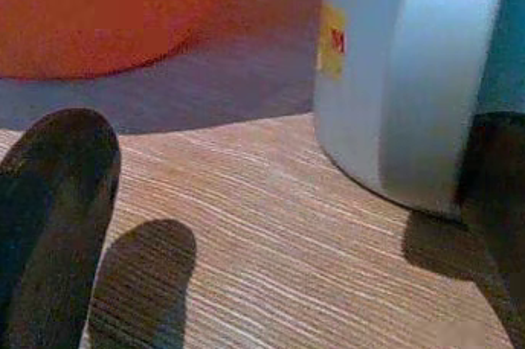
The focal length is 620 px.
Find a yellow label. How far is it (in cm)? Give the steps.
Pixel: (330, 55)
Opposite edges: (329, 76), (334, 8)
Apparent span = sqrt((334 - 329)^2 + (76 - 8)^2) = 68 px
Physical span: about 1.5 cm
Depth = focal length * physical span / apparent span = 620 * 1.5 / 68 = 13.7 cm
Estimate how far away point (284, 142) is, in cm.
15.8
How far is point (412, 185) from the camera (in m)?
0.107
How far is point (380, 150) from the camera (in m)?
0.104
